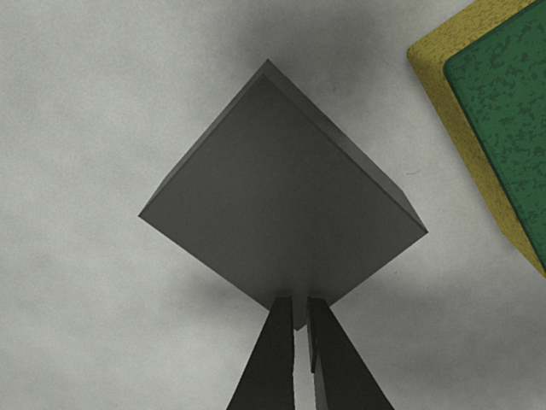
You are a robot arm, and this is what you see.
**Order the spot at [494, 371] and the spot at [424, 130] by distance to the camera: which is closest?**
Pretty sure it's the spot at [424, 130].

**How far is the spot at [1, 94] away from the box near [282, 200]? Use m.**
I get 0.112 metres.

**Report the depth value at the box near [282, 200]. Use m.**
Somewhere near 0.121 metres.

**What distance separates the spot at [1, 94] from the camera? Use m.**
Close to 0.142 metres.

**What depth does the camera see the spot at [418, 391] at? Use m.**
Somewhere near 0.209 metres.

